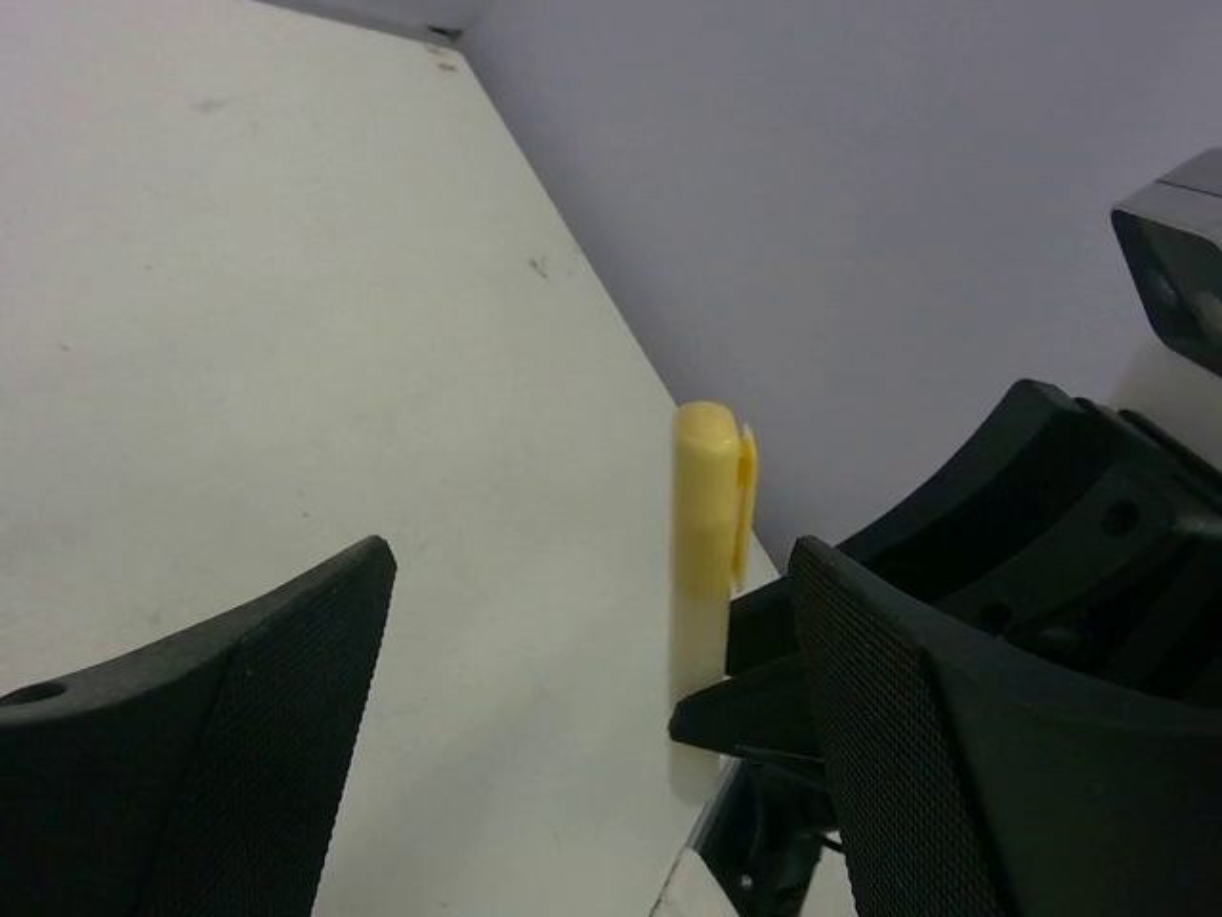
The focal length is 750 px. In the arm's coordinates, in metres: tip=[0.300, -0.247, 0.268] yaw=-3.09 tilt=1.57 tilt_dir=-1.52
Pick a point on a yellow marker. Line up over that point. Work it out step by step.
Yellow marker: pixel (715, 457)
Going straight down, the gripper lands at: (104, 840)
Gap right in the image ≈ 0.009 m
Gap up in the image ≈ 0.024 m
Image right, in the arm's axes = (cos(yaw), sin(yaw)) = (cos(-3.09), sin(-3.09)) = (-0.999, -0.052)
Image up, in the arm's axes = (-sin(yaw), cos(yaw)) = (0.052, -0.999)
Move = gap right × image right + gap up × image up = 0.009 × (-0.999, -0.052) + 0.024 × (0.052, -0.999) = (-0.008, -0.024) m
Goal = tip + move = (0.300, -0.247) + (-0.008, -0.024) = (0.292, -0.271) m
Distance to move = √((-0.008)² + (-0.024)²) = 0.025 m
Lined up already (within 0.02 m)? 0.025 ≥ 0.02, so no
